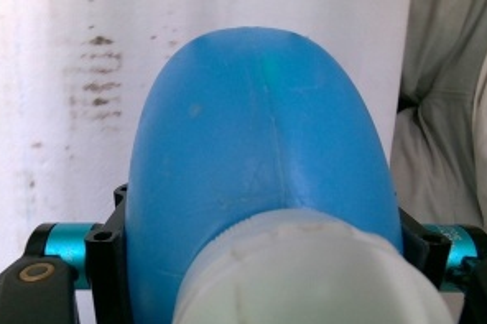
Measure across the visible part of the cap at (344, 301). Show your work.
True span ≈ 4.7 cm
Endpoints: (176, 301), (443, 301)
Span in pixels = 443 − 176 = 267 px
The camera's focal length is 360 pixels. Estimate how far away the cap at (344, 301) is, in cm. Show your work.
Distance from the camera = focal length × true span / span in pixels = 360 × 4.7 / 267 = 6.3 cm
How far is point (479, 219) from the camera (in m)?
0.42
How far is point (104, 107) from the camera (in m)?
0.28
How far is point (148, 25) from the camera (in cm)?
27.2
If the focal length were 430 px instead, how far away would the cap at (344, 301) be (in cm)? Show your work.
Distance from the camera = focal length × true span / span in pixels = 430 × 4.7 / 267 = 7.6 cm
